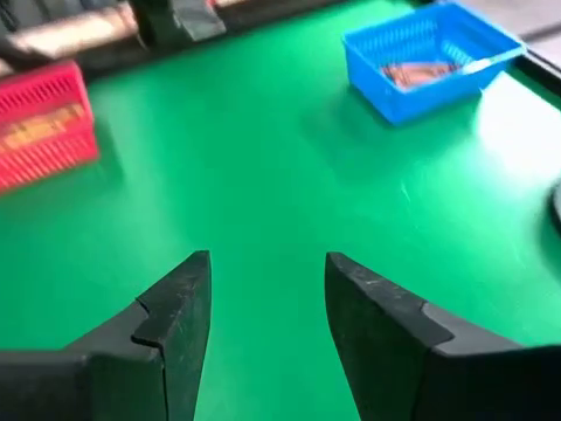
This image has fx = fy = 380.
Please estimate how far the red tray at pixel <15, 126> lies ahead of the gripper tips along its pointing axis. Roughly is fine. ~35 cm
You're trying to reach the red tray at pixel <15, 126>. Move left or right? left
